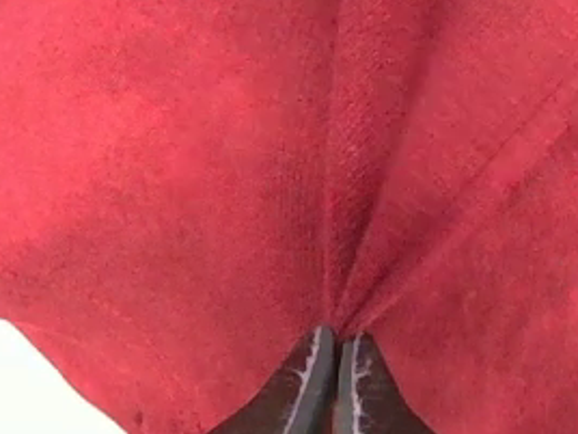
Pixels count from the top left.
How far is pixel 244,411 from me, looking through this camera? Tell me briefly.
Close to 10.6 cm.
Give me the range from the camera to pixel 111,16. Tell me briefly.
The camera is 18.8 cm from pixel 111,16.
Estimate the distance from the camera to pixel 503,255. Tell me briefly.
18.3 cm.
